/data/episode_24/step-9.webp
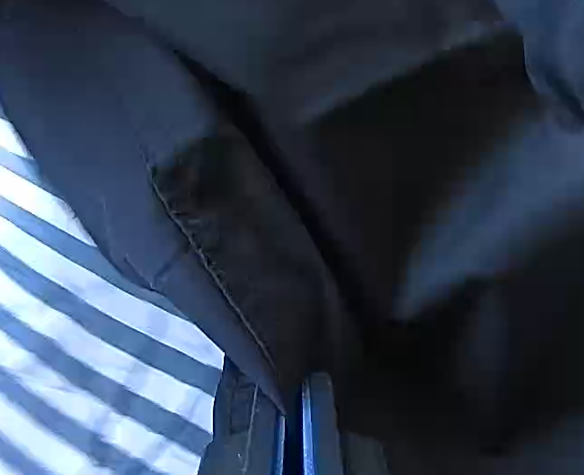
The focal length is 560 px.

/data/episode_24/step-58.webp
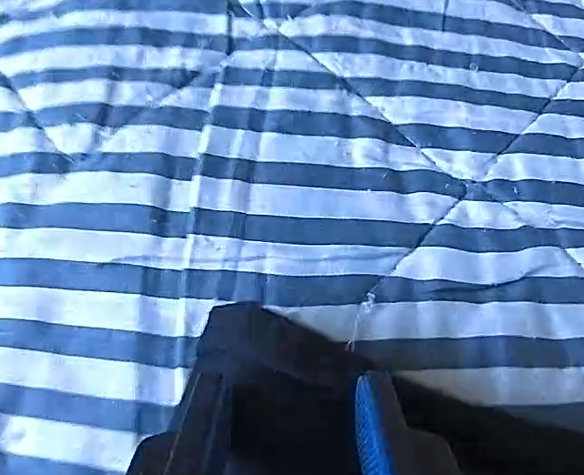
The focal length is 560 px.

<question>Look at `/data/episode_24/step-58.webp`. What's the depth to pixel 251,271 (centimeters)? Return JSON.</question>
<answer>{"value_cm": 17.8}</answer>
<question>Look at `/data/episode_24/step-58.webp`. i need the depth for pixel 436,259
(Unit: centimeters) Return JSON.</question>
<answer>{"value_cm": 18.0}</answer>
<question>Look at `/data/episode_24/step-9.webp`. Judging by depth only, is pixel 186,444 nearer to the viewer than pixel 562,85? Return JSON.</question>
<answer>{"value": true}</answer>
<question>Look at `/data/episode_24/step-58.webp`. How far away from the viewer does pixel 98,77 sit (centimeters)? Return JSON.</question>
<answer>{"value_cm": 21.4}</answer>
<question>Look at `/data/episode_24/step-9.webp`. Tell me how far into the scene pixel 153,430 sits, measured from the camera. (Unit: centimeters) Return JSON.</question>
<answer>{"value_cm": 19.1}</answer>
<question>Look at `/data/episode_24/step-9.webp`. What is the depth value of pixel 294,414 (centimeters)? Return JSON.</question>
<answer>{"value_cm": 9.9}</answer>
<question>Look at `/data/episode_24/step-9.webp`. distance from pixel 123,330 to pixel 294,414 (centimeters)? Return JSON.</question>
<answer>{"value_cm": 13.0}</answer>
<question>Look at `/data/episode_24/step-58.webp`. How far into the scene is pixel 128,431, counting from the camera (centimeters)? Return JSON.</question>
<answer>{"value_cm": 15.6}</answer>
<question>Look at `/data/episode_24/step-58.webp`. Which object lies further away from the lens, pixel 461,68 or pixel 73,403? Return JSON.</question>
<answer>{"value": "pixel 461,68"}</answer>
